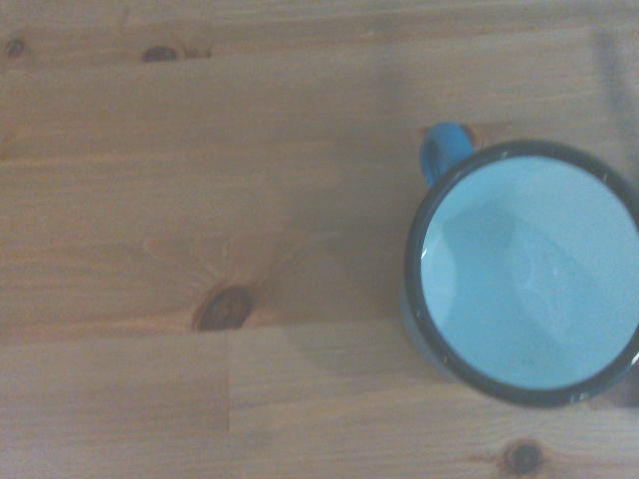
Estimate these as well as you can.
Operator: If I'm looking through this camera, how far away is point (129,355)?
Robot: Looks like 29.0 cm.
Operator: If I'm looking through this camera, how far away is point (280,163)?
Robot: Looks like 30.8 cm.
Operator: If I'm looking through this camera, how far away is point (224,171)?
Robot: Looks like 30.8 cm.
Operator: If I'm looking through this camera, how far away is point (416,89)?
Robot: Looks like 31.3 cm.
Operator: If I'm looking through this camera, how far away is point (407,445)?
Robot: Looks like 27.7 cm.
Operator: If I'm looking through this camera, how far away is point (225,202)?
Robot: Looks like 30.5 cm.
